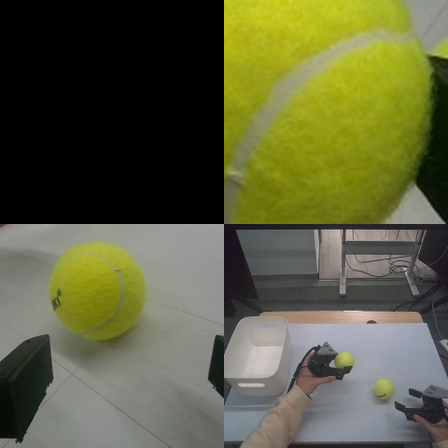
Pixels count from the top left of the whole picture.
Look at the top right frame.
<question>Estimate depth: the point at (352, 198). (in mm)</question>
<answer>roughly 86 mm</answer>
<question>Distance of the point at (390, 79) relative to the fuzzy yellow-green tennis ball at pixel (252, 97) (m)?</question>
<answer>roughly 0.025 m</answer>
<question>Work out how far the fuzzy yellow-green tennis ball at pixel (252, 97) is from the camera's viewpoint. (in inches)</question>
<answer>roughly 3.0 in</answer>
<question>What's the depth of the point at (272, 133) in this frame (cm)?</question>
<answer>roughly 7.7 cm</answer>
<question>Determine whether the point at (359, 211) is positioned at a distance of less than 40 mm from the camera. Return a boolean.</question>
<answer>false</answer>
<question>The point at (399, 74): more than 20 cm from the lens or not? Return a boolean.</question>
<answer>false</answer>
